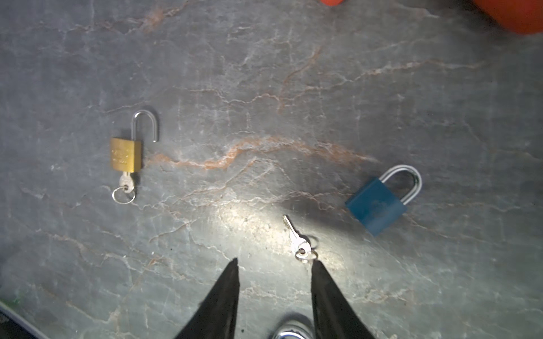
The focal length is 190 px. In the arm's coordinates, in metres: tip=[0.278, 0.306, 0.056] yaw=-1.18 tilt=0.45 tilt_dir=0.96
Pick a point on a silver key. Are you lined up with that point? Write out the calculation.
Silver key: pixel (300, 247)
Spot straight below the gripper: (287, 231)
Offset right in the image ≈ 0.009 m
Offset up in the image ≈ -0.010 m
Image right, in the arm's axes = (cos(yaw), sin(yaw)) = (cos(-1.18), sin(-1.18)) = (0.381, -0.925)
Image up, in the arm's axes = (-sin(yaw), cos(yaw)) = (0.925, 0.381)
Move = offset right · image right + offset up · image up = 0.009 · (0.381, -0.925) + (-0.010) · (0.925, 0.381) = (-0.006, -0.012) m
Target = tip + move = (0.278, 0.306) + (-0.006, -0.012) = (0.272, 0.294) m
Distance to move = √((-0.006)² + (-0.012)²) = 0.013 m
Lined up (within 0.02 m)? 0.013 < 0.02, so yes
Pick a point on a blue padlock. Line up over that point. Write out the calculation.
Blue padlock: pixel (374, 204)
Spot straight below the gripper: (287, 231)
Offset right in the image ≈ 0.053 m
Offset up in the image ≈ 0.026 m
Image right, in the arm's axes = (cos(yaw), sin(yaw)) = (cos(-1.18), sin(-1.18)) = (0.381, -0.925)
Image up, in the arm's axes = (-sin(yaw), cos(yaw)) = (0.925, 0.381)
Move = offset right · image right + offset up · image up = 0.053 · (0.381, -0.925) + 0.026 · (0.925, 0.381) = (0.044, -0.039) m
Target = tip + move = (0.278, 0.306) + (0.044, -0.039) = (0.322, 0.267) m
Distance to move = √(0.044² + (-0.039)²) = 0.059 m
Already lined up (within 0.02 m)? 0.059 ≥ 0.02, so no
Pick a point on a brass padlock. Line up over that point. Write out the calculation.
Brass padlock: pixel (125, 152)
Spot straight below the gripper: (287, 231)
Offset right in the image ≈ -0.129 m
Offset up in the image ≈ 0.053 m
Image right, in the arm's axes = (cos(yaw), sin(yaw)) = (cos(-1.18), sin(-1.18)) = (0.381, -0.925)
Image up, in the arm's axes = (-sin(yaw), cos(yaw)) = (0.925, 0.381)
Move = offset right · image right + offset up · image up = -0.129 · (0.381, -0.925) + 0.053 · (0.925, 0.381) = (0.000, 0.140) m
Target = tip + move = (0.278, 0.306) + (0.000, 0.140) = (0.278, 0.446) m
Distance to move = √(0.000² + 0.140²) = 0.140 m
Already lined up (within 0.02 m)? 0.140 ≥ 0.02, so no
